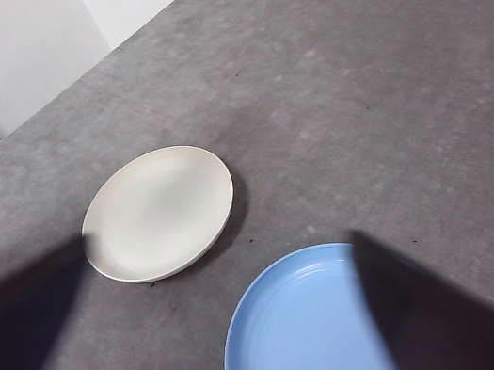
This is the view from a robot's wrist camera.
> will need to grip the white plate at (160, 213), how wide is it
about 20.0 centimeters
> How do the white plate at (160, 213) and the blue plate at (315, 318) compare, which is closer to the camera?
the blue plate
